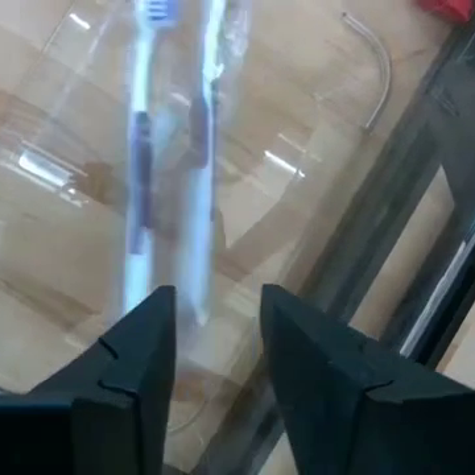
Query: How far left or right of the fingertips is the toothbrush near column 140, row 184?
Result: 3.0 centimeters to the left
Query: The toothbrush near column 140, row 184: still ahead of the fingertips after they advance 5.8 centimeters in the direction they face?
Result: yes
